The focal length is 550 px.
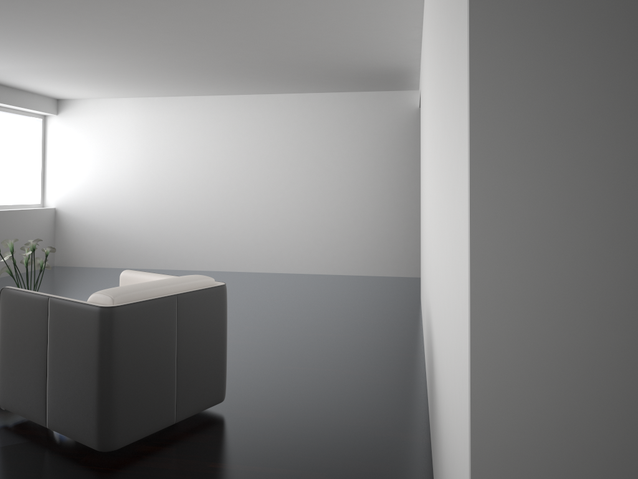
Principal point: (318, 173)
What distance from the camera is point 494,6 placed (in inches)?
32.3

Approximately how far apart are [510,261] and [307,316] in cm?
440

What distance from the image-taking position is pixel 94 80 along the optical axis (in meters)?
6.78

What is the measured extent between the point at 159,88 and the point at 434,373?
609 cm

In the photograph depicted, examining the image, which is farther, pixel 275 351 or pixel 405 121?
pixel 405 121

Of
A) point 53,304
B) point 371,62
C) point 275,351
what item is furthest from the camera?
point 371,62

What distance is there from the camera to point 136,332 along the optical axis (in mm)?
2421

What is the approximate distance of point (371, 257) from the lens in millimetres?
7417

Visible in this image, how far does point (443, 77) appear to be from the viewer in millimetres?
1464

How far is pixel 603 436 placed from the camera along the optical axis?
780 mm

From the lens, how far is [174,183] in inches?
312

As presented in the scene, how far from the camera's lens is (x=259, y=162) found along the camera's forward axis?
7719 mm

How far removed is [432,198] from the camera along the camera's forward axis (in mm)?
2306

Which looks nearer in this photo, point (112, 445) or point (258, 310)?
point (112, 445)

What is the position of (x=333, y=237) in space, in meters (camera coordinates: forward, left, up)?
(7.51, -0.19, -0.88)

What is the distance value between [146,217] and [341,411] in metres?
5.78

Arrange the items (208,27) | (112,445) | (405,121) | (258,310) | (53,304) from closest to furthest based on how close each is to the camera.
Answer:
(112,445) → (53,304) → (208,27) → (258,310) → (405,121)

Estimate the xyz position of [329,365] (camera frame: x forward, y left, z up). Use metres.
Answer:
(3.62, -0.07, -1.27)

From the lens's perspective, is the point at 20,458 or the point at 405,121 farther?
the point at 405,121

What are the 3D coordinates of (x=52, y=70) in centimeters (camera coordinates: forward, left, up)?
(625, 304, 117)

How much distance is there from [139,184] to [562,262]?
7813mm

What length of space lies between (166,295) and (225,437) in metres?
0.72

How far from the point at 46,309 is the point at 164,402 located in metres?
0.70
